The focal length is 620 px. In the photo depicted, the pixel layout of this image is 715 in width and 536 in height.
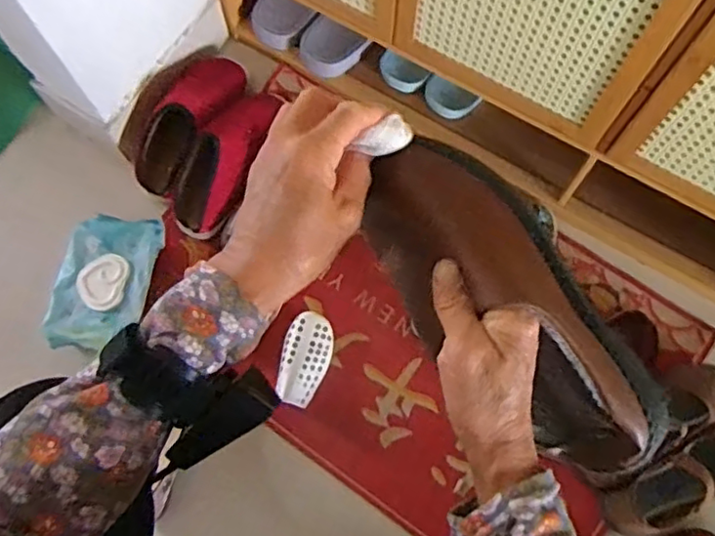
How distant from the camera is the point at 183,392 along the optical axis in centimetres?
34.6

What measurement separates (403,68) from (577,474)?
0.649 m

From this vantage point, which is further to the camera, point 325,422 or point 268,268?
point 325,422

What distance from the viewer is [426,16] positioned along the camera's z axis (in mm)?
739

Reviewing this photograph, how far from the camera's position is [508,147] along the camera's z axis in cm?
96.4

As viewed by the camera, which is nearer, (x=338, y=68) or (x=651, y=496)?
(x=651, y=496)

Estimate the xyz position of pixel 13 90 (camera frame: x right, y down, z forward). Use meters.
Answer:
(-0.871, -0.447, 1.598)

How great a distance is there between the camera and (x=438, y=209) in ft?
1.247

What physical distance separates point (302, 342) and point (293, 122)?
528mm

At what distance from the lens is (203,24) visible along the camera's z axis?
0.951 meters

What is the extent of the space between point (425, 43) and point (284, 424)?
0.531m

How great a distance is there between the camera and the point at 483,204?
37.2 cm

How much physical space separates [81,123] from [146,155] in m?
0.168

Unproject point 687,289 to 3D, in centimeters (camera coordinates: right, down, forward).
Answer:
(48.1, 3.2, 91.3)

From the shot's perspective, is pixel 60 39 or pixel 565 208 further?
pixel 565 208

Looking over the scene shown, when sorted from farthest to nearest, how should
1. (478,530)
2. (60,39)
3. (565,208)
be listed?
(565,208) → (60,39) → (478,530)

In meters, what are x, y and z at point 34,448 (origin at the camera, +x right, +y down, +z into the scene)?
(-0.167, 0.093, 0.317)

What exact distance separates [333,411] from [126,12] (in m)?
0.604

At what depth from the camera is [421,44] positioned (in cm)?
78.7

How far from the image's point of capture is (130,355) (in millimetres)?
330

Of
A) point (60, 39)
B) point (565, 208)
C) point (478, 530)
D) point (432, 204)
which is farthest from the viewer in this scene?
point (565, 208)

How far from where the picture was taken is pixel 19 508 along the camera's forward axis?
307 mm

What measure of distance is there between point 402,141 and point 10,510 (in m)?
0.293
